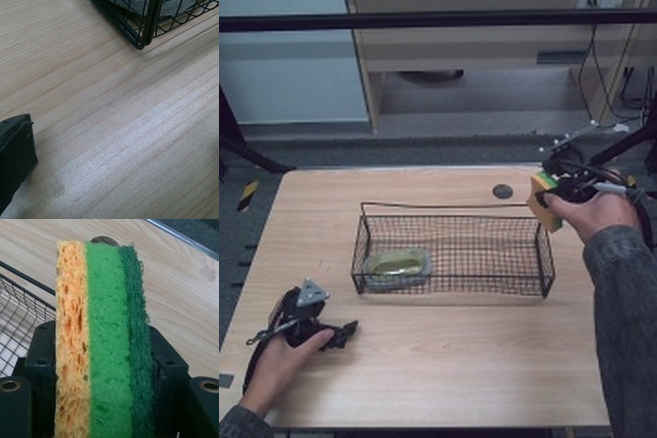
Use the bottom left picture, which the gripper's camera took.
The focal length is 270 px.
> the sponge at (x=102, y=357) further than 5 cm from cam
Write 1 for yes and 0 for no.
1
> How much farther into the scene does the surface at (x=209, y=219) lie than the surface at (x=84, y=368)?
Roughly 119.7 cm farther from the camera.
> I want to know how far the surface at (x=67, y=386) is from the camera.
Looks like 7.2 cm.
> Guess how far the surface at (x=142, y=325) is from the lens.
I'd estimate 8.0 cm.
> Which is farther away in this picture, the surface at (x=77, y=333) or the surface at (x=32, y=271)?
It's the surface at (x=32, y=271).
